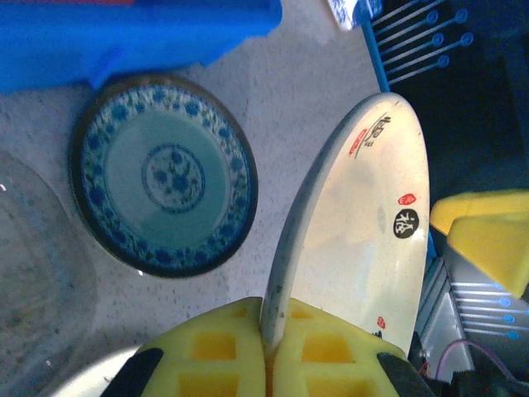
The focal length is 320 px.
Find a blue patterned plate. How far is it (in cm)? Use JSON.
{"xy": [164, 174], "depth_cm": 24.1}
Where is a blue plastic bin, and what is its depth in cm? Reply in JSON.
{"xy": [54, 45], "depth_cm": 12.1}
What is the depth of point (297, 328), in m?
0.071
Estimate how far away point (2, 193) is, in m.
0.174
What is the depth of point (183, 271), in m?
0.227
